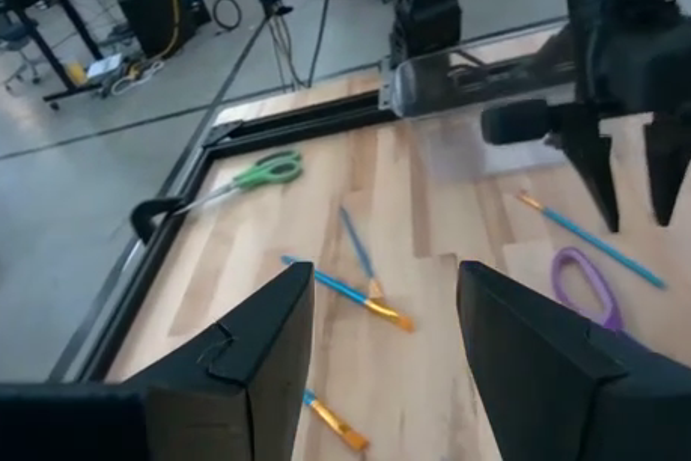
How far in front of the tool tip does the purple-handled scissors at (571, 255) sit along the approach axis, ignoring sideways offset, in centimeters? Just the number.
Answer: 29.5
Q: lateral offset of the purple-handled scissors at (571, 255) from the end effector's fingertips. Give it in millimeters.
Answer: right 194
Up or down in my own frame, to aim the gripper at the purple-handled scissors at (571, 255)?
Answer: down
